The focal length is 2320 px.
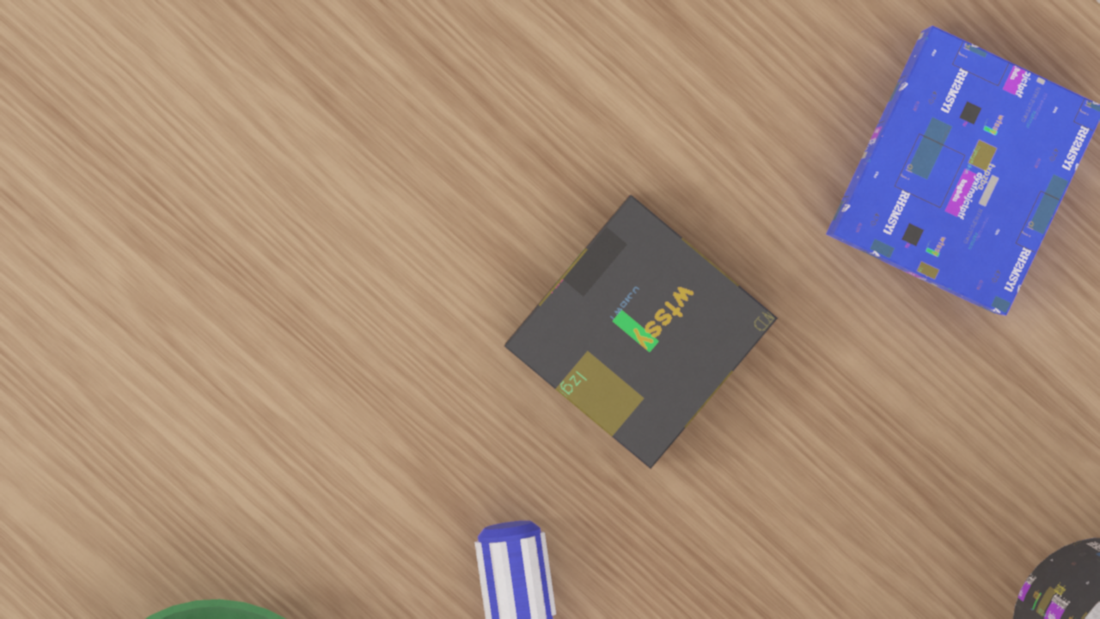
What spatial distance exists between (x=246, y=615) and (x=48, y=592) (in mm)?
88

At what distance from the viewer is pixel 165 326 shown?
95.0 cm

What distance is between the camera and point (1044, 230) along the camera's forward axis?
0.921 m

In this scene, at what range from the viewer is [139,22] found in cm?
94.6

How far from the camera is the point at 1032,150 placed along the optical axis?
920 mm

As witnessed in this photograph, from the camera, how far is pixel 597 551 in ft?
3.128

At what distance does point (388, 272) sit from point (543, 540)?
126 mm

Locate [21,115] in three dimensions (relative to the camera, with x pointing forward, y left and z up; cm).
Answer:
(94.7, 21.6, 7.9)

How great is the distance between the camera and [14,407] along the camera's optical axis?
37.46 inches

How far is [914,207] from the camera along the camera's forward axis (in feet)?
3.019

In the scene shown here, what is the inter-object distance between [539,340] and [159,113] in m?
0.182

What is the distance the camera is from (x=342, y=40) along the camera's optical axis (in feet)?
3.105

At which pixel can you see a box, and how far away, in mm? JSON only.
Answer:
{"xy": [965, 170], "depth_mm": 920}

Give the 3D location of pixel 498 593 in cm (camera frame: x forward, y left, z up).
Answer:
(92.8, 2.0, -11.3)

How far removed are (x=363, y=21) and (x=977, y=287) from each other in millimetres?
269
